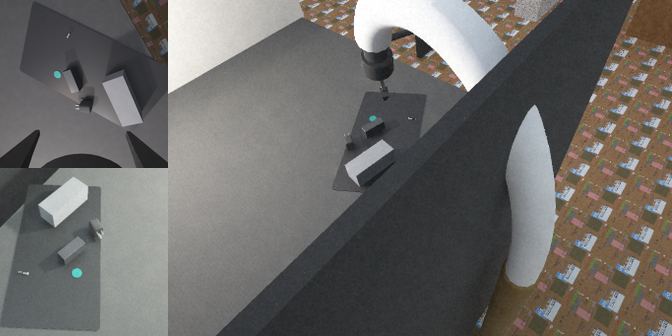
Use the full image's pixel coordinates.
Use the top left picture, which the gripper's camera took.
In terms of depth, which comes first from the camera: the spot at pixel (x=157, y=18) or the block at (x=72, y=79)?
block at (x=72, y=79)
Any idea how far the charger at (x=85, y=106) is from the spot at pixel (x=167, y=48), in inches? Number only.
39.8
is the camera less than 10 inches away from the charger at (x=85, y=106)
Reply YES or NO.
NO.
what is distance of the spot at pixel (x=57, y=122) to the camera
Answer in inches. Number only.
21.2
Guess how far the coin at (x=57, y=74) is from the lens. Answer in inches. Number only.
17.9
